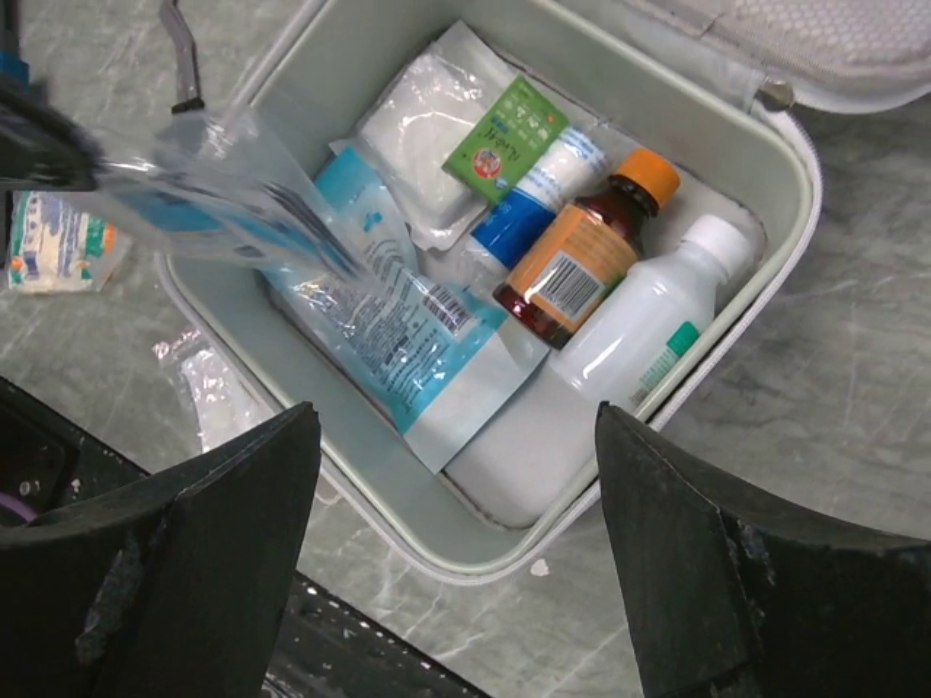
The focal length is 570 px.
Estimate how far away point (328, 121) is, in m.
0.33
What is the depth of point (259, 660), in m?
0.11
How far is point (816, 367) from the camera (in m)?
0.27
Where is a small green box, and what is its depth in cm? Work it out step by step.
Position in the image: (499, 151)
Edge pixels: (469, 185), (545, 97)
Span in the image = sqrt((545 - 469)^2 + (185 - 97)^2) = 116 px
Real span: about 5.8 cm
Depth = focal length * real span / span in the image = 570 * 5.8 / 116 = 28.5 cm
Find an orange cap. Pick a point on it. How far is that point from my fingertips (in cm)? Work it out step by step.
Where the fingertips would meet: at (456, 417), depth: about 14.9 cm
Orange cap: at (645, 166), depth: about 26.4 cm
Forward = object depth - fingertip depth = 26.4 - 14.9 = 11.5 cm
Right of the fingertips: about 8.3 cm
Down from the fingertips: about -10.2 cm
Total distance = sqrt(forward^2 + right^2 + down^2) = sqrt(11.5^2 + 8.3^2 + (-10.2)^2) = 17.5 cm
